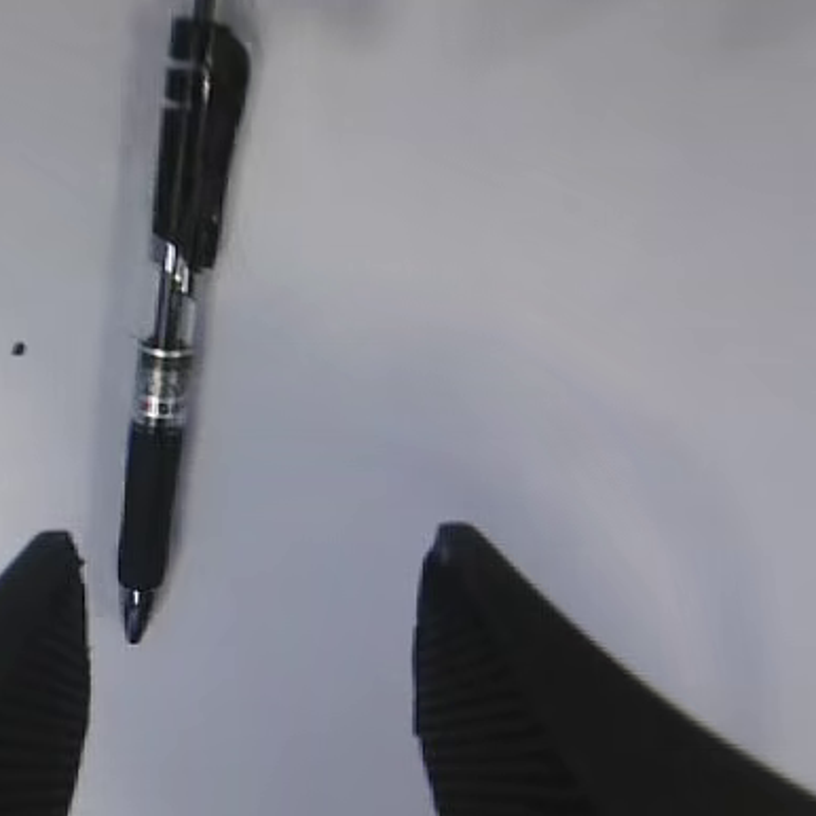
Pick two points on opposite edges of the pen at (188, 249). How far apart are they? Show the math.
Real span ≈ 13.4 cm
Opposite edges: (150, 614), (215, 0)
Span in pixels = √((215 − 150)² + (614 − 0)²) = 617 px
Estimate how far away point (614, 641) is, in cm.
24.7
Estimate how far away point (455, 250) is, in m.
0.218
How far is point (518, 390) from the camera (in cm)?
22.7
